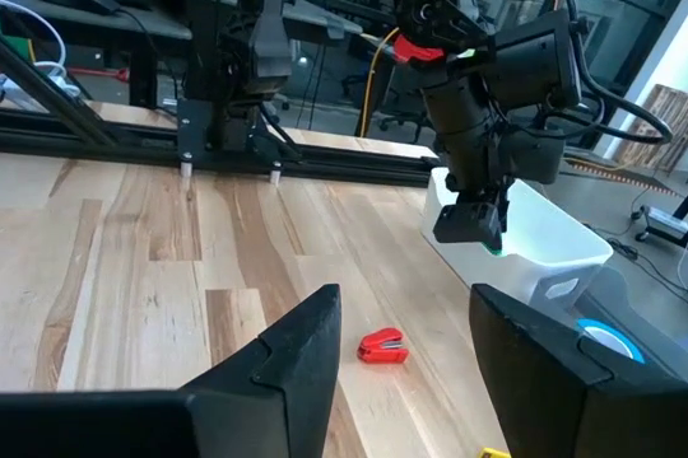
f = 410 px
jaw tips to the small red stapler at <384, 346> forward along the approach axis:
18.2 centimeters
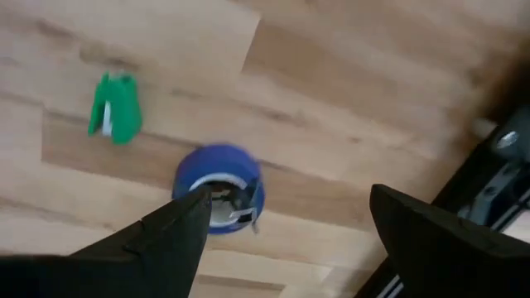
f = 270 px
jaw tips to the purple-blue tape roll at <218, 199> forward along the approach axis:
5.1 centimeters
